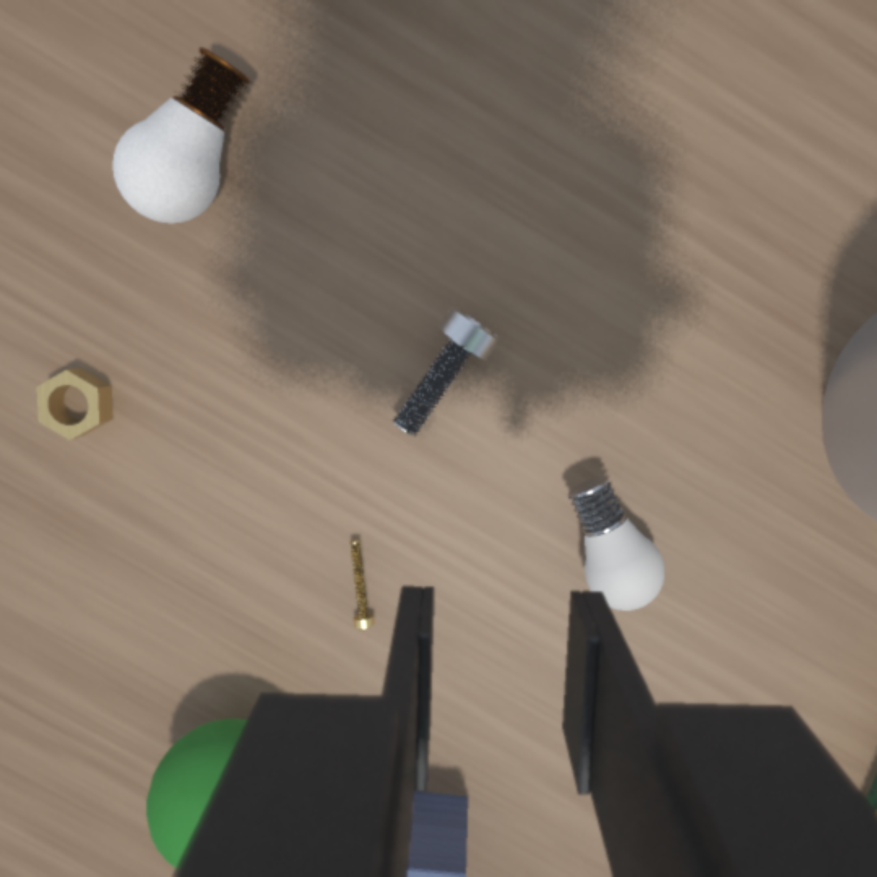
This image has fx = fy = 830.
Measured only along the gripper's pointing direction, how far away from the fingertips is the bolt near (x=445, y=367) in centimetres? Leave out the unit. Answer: 9.4
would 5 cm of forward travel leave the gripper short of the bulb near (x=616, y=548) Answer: Yes.
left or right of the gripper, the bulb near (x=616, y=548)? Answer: right
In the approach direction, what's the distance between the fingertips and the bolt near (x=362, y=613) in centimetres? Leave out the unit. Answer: 9.9
